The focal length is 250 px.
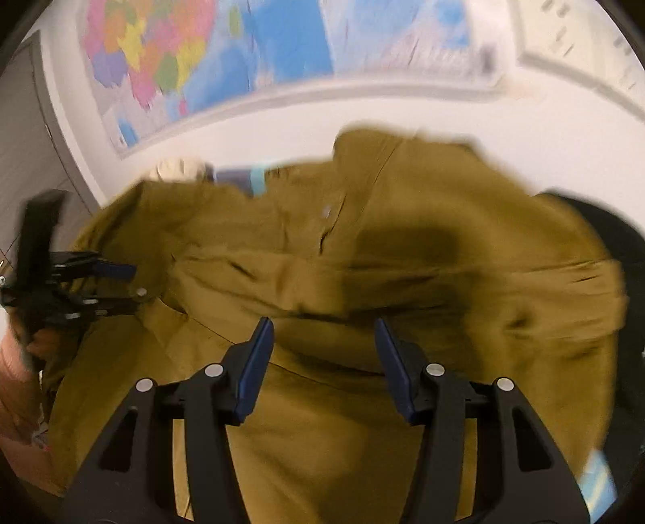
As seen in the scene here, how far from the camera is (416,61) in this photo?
149 mm

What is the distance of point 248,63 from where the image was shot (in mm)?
211

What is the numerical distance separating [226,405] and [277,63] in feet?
0.971

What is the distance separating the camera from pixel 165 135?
0.363m

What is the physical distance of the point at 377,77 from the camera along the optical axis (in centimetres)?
17.6

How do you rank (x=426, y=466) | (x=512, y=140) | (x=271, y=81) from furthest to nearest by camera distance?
(x=271, y=81), (x=512, y=140), (x=426, y=466)

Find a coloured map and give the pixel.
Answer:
[201, 60]

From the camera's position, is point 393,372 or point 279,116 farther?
point 279,116

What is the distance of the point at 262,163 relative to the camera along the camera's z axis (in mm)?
313

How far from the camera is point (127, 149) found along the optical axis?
462mm

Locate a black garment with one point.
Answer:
(616, 241)

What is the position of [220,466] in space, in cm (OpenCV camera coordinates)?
(-2.3, 4.7, 4.0)

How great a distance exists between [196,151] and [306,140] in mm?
225

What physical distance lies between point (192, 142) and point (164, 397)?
1.349ft

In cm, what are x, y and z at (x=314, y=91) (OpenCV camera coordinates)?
(-0.8, -17.8, 21.2)

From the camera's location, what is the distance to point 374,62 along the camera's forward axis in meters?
0.167

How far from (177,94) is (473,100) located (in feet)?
1.345

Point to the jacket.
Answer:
[403, 262]

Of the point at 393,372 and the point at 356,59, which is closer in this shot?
the point at 393,372

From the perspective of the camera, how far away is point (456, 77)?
0.141m
